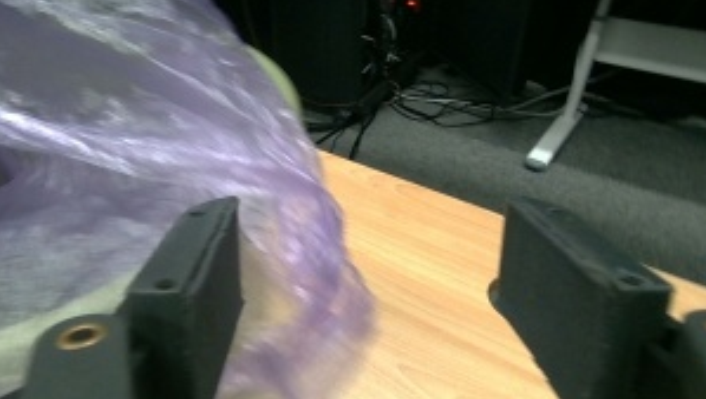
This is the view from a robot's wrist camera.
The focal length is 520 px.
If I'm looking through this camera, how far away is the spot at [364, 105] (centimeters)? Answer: 182.4 cm.
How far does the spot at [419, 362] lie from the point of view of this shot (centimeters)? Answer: Around 33.0 cm.
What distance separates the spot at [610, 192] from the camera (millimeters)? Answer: Roughly 1573 mm from the viewpoint.
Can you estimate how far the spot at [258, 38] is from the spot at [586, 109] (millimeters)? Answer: roughly 1216 mm
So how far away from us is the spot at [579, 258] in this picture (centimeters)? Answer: Approximately 7.8 cm.
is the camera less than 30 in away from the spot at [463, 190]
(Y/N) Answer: N
